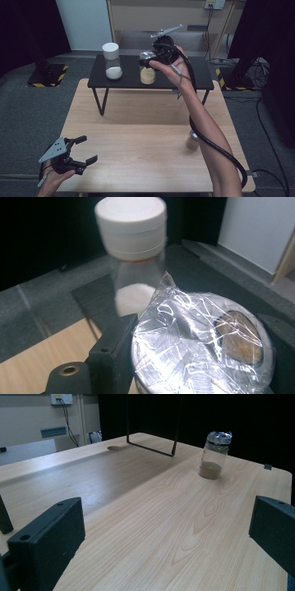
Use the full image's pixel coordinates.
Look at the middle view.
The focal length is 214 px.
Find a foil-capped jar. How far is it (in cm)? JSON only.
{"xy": [200, 359], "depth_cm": 8.3}
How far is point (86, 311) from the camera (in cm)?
30.8
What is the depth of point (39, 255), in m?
1.395
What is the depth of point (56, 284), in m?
1.562
